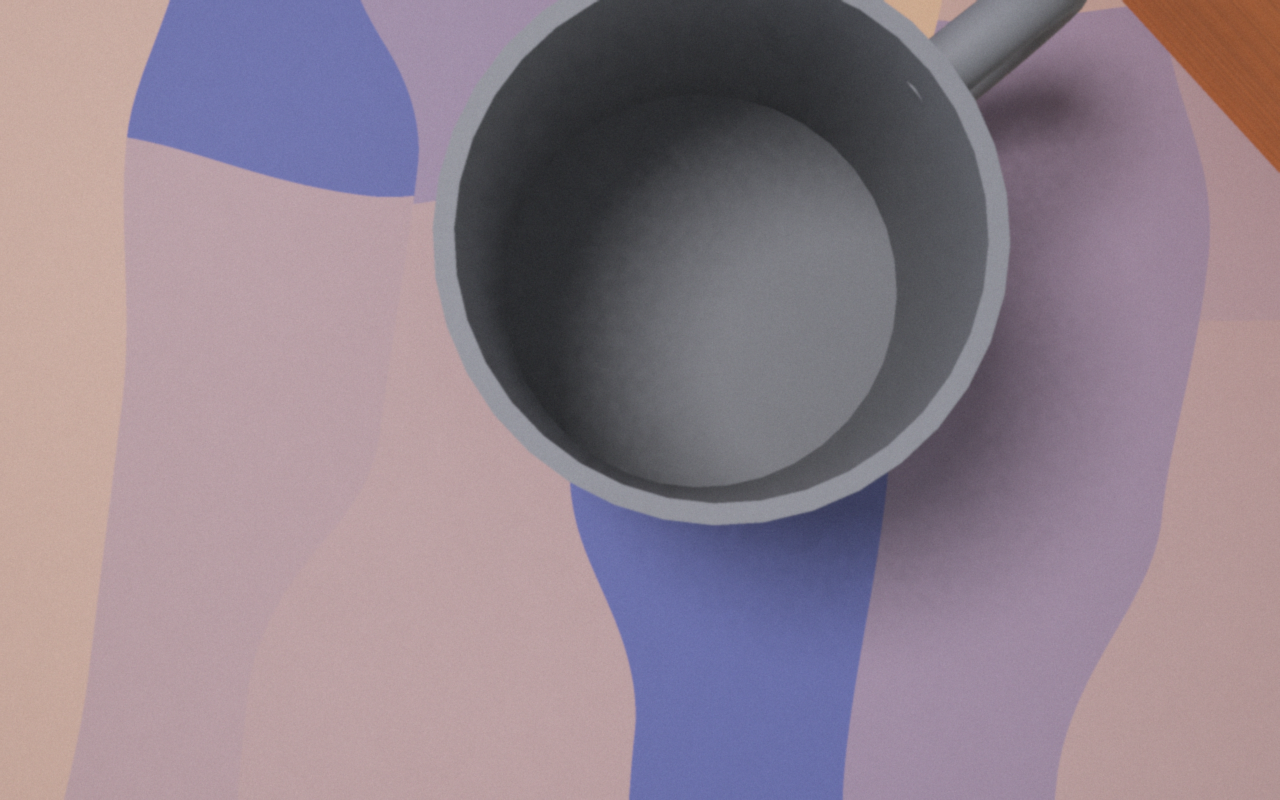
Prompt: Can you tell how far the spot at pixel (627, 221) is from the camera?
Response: 0.277 meters

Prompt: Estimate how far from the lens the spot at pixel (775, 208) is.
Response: 0.277 meters

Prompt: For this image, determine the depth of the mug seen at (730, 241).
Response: 0.277 meters

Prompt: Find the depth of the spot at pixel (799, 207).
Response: 0.277 meters

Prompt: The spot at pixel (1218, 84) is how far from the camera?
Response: 0.275 meters

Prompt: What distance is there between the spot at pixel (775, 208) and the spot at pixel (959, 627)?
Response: 0.087 meters

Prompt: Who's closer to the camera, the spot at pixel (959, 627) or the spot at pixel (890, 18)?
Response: the spot at pixel (890, 18)

